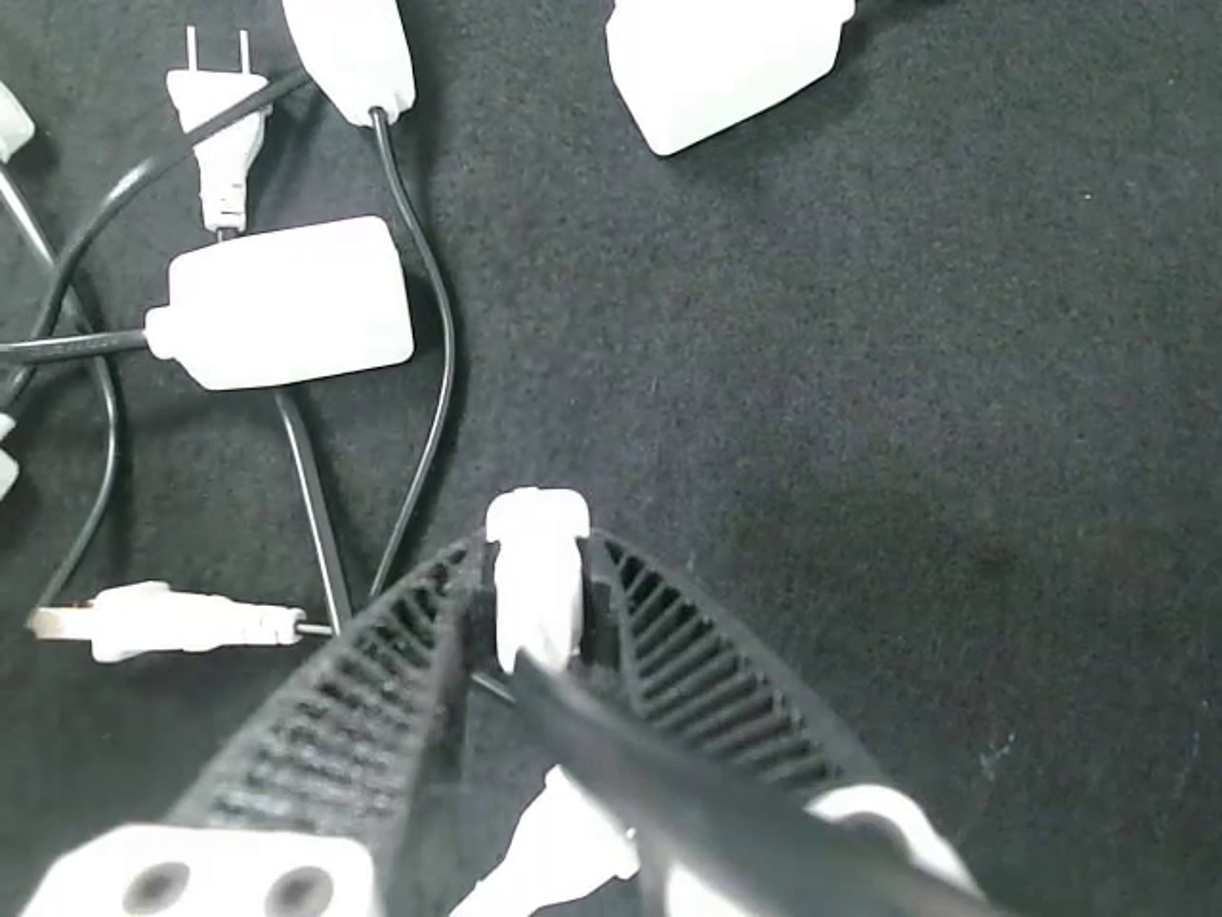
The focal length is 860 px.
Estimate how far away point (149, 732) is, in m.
0.190
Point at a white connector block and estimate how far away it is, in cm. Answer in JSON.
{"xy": [697, 65], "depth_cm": 19.2}
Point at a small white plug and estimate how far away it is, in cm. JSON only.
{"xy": [138, 619], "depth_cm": 17.8}
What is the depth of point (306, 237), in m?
0.189
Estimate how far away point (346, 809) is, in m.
0.082
